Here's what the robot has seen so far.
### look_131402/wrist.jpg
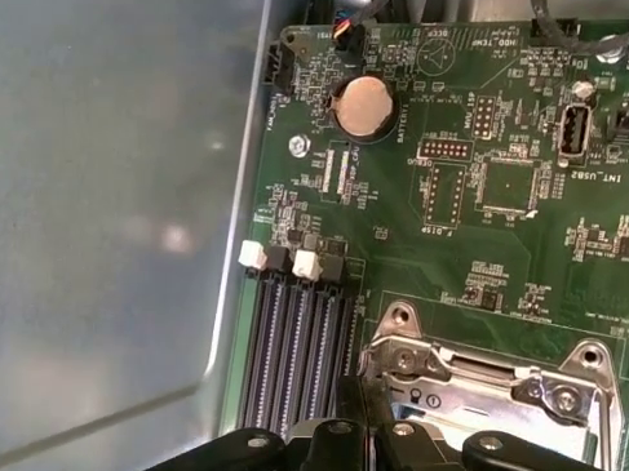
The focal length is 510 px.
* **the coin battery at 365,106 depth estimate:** 16 cm.
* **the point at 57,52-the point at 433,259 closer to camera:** The point at 57,52.
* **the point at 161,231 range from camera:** 15 cm.
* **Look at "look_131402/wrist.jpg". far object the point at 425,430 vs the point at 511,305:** The point at 511,305.
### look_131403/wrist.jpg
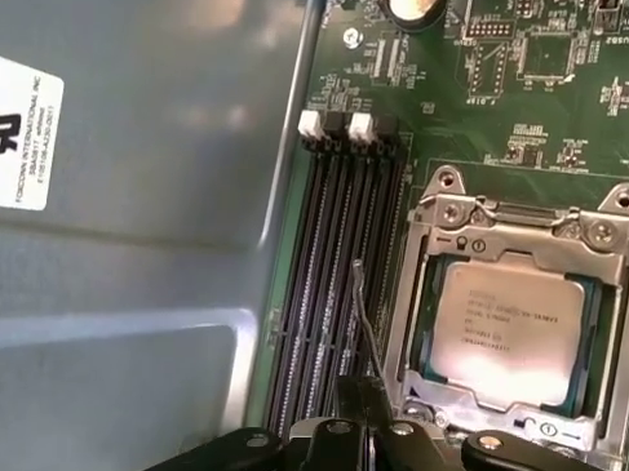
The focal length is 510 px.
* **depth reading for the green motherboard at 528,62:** 17 cm.
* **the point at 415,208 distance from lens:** 18 cm.
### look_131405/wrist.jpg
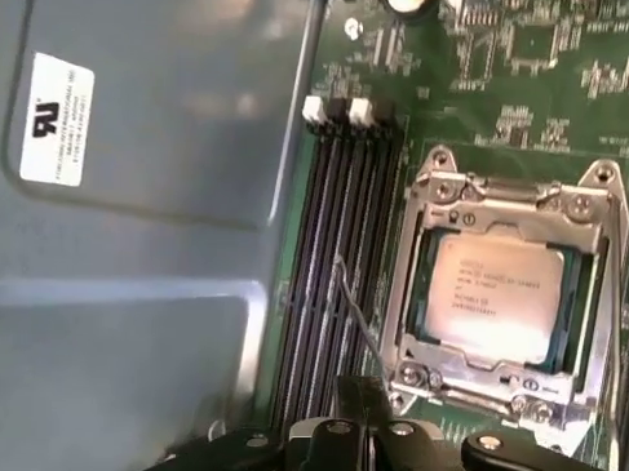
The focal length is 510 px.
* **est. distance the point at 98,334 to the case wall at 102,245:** 3 cm.
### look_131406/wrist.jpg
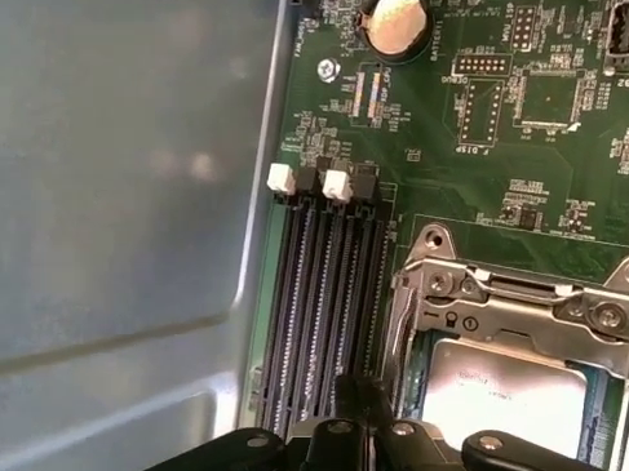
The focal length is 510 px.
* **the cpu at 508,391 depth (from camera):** 14 cm.
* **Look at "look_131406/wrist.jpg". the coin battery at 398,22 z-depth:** 16 cm.
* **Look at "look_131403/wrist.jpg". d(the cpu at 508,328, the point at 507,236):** 3 cm.
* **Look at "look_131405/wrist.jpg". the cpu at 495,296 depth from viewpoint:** 17 cm.
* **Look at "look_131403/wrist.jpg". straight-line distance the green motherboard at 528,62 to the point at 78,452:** 18 cm.
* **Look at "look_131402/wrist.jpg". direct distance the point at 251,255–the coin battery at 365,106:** 6 cm.
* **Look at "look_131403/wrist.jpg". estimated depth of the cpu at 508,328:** 16 cm.
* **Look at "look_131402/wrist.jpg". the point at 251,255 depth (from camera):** 17 cm.
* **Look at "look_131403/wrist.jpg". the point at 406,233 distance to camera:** 18 cm.
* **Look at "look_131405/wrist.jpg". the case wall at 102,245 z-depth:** 14 cm.
